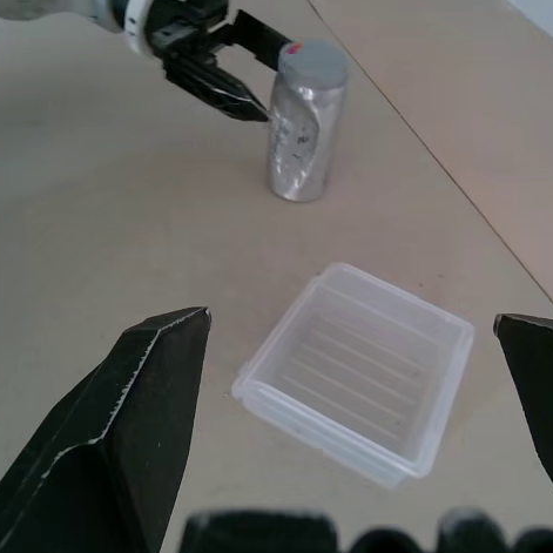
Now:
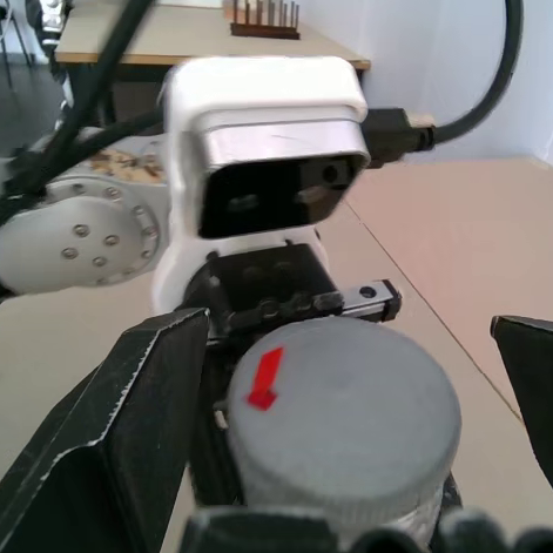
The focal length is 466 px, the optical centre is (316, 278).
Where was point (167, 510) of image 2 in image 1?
on the gripper
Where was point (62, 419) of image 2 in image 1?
on the gripper
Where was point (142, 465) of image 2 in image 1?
on the gripper
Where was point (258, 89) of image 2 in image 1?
out of view
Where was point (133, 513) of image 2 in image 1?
on the gripper
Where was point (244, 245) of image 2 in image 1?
out of view
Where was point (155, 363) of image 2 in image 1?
on the gripper
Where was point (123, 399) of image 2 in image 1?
on the gripper
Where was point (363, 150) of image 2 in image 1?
out of view
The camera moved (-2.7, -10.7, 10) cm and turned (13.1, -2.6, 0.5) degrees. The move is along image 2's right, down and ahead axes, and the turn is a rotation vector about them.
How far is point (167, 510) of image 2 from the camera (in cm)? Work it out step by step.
Match in image 1: it moves with the camera, so can't triangulate
Depth ≈ 7.5 cm
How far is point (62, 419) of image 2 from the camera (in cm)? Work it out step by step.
Match in image 1: it moves with the camera, so can't triangulate
Depth ≈ 6.0 cm
